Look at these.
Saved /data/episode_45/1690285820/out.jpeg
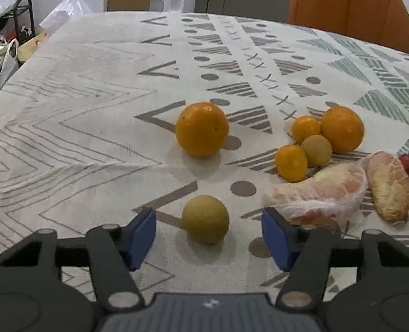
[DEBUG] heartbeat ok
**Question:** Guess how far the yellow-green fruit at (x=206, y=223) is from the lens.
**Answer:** 16.1cm

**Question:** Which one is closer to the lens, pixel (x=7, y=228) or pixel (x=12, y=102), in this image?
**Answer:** pixel (x=7, y=228)

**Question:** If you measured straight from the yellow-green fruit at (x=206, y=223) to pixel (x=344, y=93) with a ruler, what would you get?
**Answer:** 25.2cm

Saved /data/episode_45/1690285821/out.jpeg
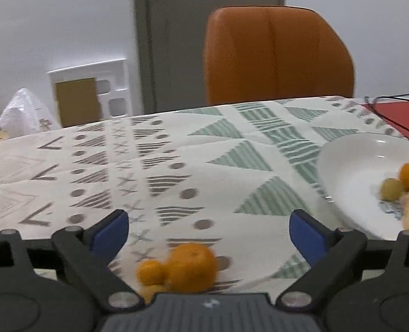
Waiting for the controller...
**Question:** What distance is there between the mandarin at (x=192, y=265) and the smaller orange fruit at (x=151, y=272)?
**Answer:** 3.6cm

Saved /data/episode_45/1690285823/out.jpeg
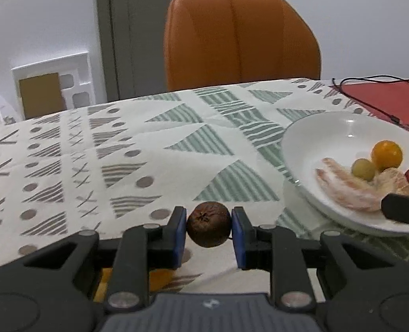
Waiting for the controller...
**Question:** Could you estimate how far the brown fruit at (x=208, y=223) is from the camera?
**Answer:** 13.5cm

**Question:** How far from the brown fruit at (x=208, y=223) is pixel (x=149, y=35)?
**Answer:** 161.0cm

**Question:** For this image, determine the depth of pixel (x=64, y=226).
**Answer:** 24.6cm

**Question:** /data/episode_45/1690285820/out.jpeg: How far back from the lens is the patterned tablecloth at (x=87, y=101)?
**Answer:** 24.6cm

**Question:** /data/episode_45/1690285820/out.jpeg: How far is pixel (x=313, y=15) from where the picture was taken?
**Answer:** 63.6cm

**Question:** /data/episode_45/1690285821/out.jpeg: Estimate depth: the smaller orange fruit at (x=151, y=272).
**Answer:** 22.4cm

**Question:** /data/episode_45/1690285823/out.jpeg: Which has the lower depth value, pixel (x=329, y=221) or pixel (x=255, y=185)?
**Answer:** pixel (x=329, y=221)

